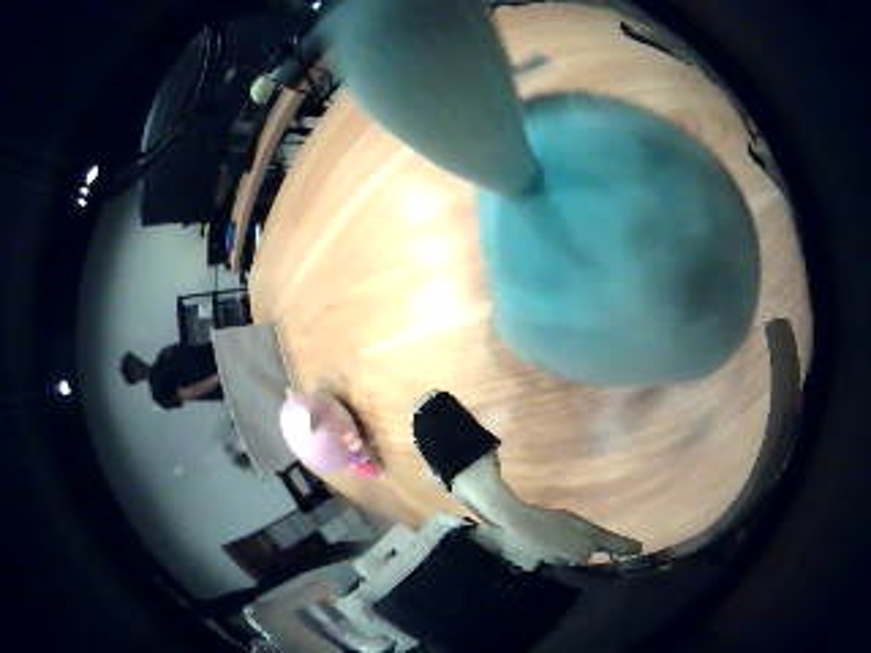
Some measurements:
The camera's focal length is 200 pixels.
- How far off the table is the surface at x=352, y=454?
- about 4.0 cm
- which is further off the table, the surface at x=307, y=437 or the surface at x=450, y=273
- the surface at x=307, y=437
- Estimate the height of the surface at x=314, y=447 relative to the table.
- about 7.6 cm
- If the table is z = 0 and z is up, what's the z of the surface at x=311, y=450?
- about 8.0 cm
